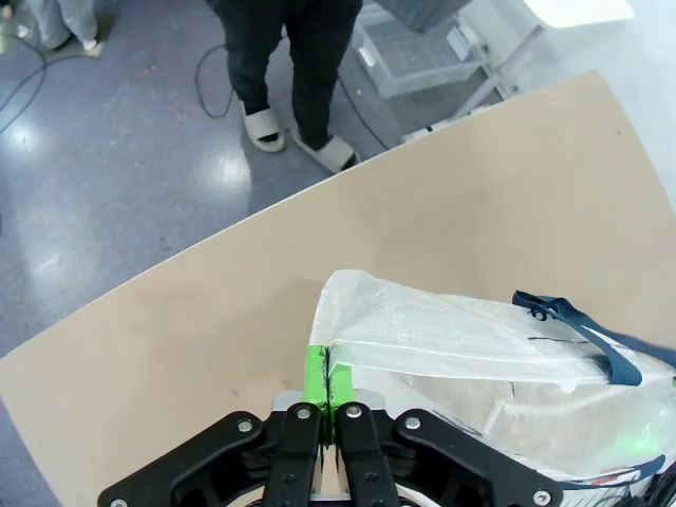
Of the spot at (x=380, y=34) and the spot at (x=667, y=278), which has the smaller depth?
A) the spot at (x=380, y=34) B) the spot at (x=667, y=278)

B) the spot at (x=667, y=278)

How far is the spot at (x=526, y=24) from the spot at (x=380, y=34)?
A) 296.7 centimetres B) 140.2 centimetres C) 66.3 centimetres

C) 66.3 centimetres

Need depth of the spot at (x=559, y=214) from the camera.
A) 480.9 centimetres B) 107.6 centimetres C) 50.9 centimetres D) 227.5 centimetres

C) 50.9 centimetres

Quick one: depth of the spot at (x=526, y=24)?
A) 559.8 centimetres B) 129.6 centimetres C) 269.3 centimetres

B) 129.6 centimetres

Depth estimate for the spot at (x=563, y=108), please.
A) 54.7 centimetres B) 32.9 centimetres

A) 54.7 centimetres

